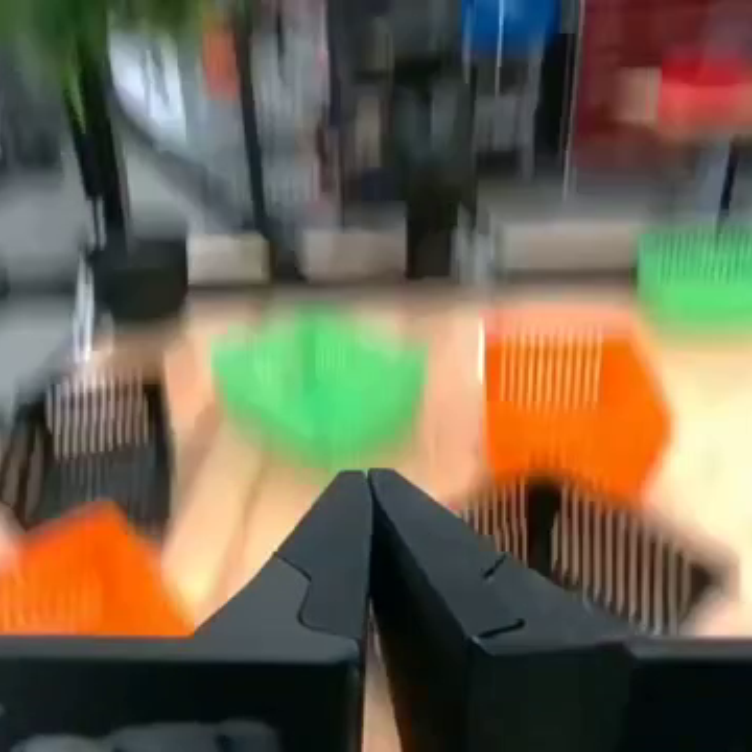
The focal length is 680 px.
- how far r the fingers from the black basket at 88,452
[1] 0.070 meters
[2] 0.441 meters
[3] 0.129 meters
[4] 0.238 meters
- 2
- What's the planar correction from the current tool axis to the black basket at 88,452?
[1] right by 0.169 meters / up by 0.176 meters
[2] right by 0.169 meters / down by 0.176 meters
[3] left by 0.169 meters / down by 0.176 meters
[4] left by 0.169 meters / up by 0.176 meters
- 3
